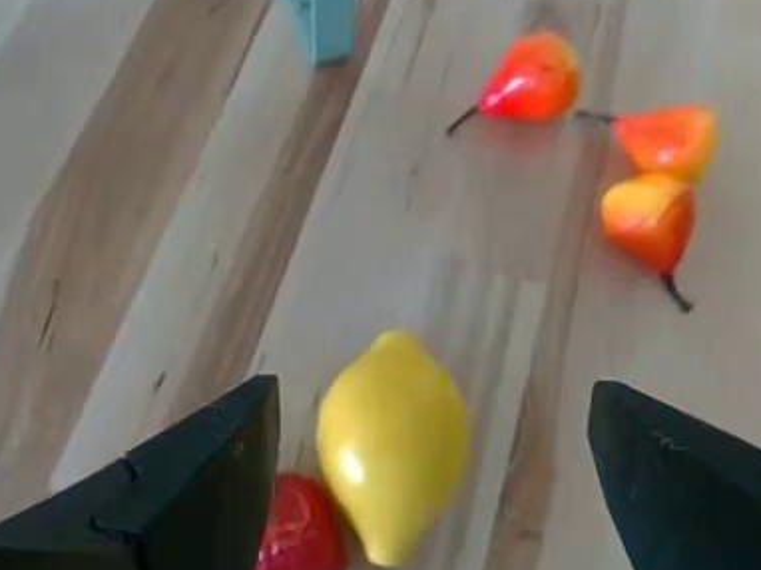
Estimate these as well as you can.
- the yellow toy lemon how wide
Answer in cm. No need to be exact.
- 4 cm.
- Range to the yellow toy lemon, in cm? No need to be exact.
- 17 cm.
